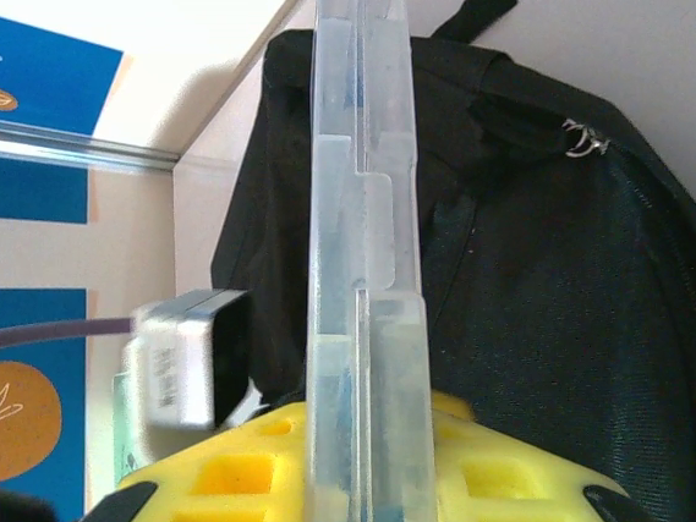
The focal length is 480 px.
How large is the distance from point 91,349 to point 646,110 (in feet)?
2.59

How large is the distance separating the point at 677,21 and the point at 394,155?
0.716ft

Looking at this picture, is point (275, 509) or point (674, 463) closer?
point (275, 509)

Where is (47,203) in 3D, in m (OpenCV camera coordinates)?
(-0.476, -0.091, 0.770)

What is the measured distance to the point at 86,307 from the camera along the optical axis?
766 millimetres

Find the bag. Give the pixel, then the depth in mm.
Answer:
(562, 284), 203 mm

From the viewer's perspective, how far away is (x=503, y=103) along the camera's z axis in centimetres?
21.0

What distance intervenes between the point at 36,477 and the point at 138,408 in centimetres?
68.8

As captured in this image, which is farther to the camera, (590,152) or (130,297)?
(130,297)

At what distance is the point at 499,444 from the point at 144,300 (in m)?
0.83

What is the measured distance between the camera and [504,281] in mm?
228

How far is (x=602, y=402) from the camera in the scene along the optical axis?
181 millimetres

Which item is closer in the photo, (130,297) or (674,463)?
(674,463)

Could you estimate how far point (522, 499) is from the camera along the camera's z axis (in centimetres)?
6.1

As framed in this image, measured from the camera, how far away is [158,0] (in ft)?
1.75

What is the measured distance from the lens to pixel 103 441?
0.74 m

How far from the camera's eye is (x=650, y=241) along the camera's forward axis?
17.1 cm

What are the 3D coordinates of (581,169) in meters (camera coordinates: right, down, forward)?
(0.100, -0.039, 0.201)

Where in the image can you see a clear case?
(360, 210)
